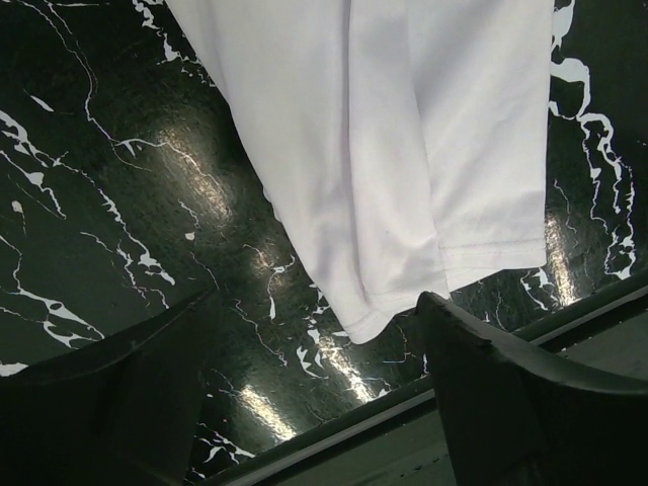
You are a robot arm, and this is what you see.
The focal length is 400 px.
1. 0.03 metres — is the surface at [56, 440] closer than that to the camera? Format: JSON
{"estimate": false}
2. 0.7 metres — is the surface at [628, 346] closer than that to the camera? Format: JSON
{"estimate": true}
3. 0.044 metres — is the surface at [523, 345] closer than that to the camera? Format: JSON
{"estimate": false}
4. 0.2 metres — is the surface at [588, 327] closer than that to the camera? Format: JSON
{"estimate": false}
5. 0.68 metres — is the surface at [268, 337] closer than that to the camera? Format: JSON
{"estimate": true}
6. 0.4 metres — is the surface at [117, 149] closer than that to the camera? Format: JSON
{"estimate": true}
